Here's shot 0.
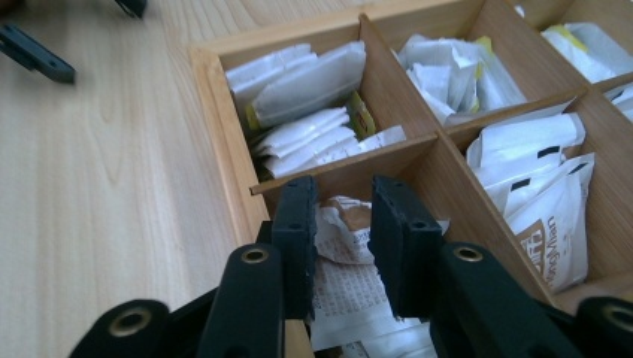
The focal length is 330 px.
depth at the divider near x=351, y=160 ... 11 cm
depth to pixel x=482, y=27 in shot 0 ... 17 cm
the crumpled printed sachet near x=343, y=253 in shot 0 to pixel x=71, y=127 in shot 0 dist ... 20 cm
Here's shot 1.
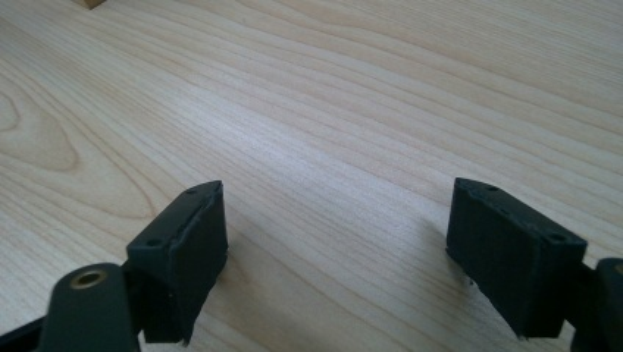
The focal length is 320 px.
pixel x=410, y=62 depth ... 15 cm
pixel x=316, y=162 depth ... 12 cm
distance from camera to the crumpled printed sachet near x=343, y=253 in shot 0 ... 13 cm
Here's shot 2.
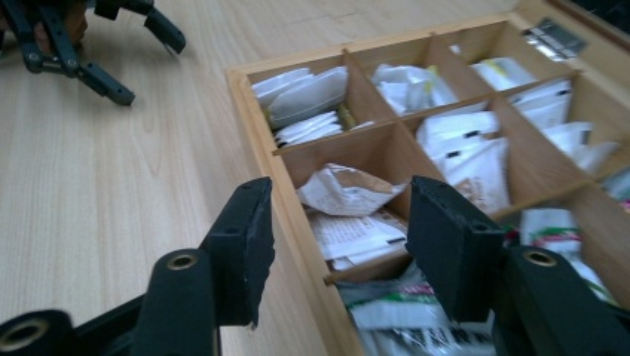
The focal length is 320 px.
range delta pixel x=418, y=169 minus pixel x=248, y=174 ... -8 cm
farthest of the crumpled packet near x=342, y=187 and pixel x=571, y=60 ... pixel x=571, y=60
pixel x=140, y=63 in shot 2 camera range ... 33 cm
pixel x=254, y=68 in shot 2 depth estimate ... 20 cm
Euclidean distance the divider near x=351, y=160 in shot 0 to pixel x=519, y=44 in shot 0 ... 11 cm
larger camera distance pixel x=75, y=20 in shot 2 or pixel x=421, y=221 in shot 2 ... pixel x=75, y=20 in shot 2
